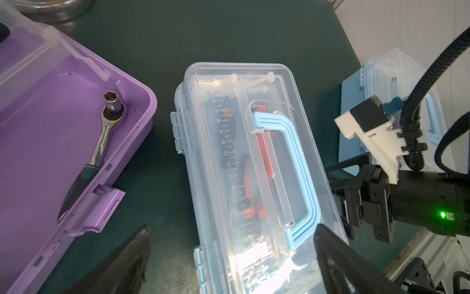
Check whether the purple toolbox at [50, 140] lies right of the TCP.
nope
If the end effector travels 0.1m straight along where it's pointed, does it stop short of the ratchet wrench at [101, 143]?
yep
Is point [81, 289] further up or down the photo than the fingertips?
In the photo, point [81, 289] appears further down.
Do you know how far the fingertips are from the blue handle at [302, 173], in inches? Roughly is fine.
The fingertips are 5in from the blue handle at [302, 173].
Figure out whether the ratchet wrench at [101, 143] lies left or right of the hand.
Hmm, left.
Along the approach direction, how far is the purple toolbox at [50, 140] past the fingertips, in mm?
Around 124mm to go.
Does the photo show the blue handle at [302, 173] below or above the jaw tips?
In the photo, the blue handle at [302, 173] is above the jaw tips.
